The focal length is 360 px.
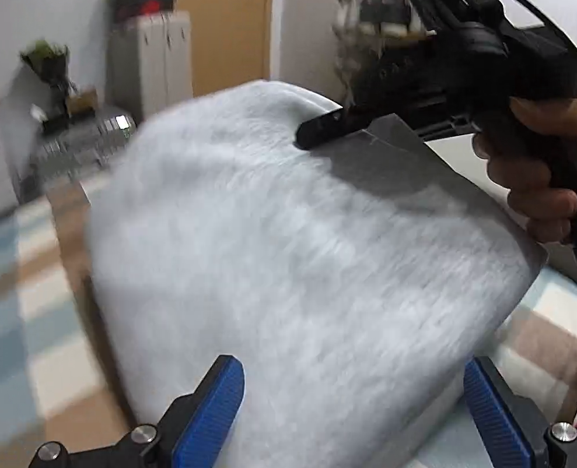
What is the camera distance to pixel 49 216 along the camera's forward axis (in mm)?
434

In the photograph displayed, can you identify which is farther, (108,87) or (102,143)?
(108,87)

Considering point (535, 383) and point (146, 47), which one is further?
point (146, 47)

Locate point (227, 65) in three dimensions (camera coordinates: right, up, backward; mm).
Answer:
(-434, 1104, -2174)

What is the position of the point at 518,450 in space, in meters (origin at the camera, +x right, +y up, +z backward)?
(0.050, -0.049, -0.058)

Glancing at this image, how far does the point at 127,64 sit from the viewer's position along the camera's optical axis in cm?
150.9

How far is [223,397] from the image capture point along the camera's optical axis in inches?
3.97

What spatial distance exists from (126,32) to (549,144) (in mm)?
1850

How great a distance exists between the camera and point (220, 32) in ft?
6.651

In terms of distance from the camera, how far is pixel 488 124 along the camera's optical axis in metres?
0.164

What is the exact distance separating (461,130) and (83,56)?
2.108 meters

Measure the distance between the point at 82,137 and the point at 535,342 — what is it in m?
1.493

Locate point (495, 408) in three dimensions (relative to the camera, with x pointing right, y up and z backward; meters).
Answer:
(0.054, -0.046, -0.076)

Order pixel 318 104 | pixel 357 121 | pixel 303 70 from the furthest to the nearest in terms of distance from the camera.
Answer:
pixel 303 70 → pixel 318 104 → pixel 357 121

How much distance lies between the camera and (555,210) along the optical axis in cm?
14.2

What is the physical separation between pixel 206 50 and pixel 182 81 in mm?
605

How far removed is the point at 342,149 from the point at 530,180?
0.106 m

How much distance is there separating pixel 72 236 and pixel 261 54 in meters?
2.273

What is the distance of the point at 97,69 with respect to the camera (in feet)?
5.505

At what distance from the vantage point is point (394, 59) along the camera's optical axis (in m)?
0.163

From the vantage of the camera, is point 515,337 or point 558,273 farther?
point 558,273

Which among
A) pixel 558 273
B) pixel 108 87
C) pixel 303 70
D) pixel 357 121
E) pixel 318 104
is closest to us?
pixel 357 121

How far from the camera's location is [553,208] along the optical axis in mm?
143
